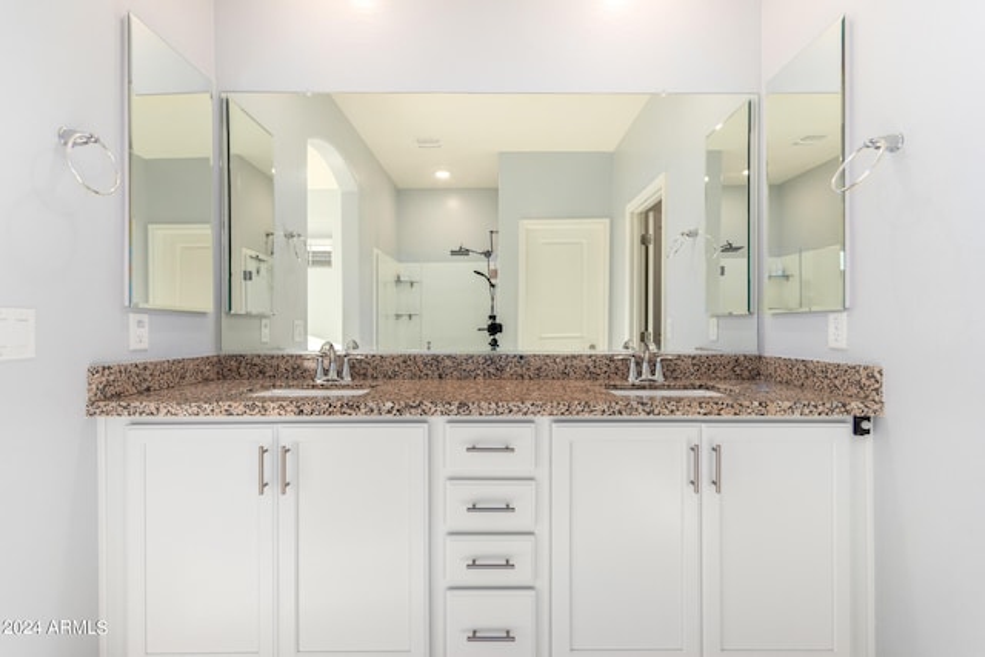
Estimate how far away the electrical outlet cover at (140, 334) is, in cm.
168.6
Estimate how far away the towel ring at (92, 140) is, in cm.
137.7
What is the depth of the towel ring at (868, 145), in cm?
140.6
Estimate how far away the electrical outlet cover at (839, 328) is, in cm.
163.9
